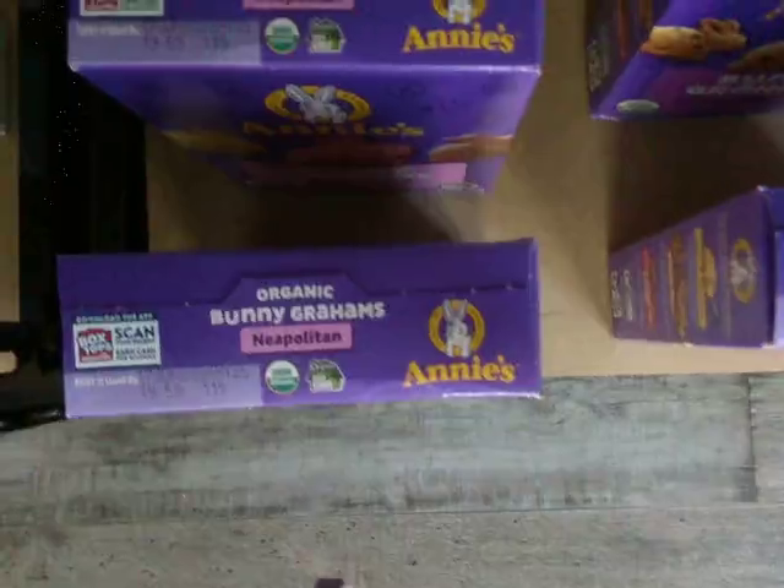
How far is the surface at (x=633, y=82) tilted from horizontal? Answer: approximately 89°
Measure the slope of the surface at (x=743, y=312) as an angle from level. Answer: approximately 90°
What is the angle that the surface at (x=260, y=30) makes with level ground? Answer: approximately 12°
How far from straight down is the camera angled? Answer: approximately 7°
